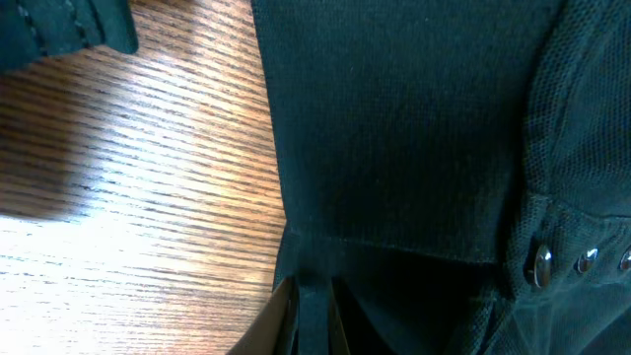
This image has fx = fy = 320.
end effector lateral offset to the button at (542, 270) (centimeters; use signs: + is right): +5.6
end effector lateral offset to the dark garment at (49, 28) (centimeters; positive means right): -4.1
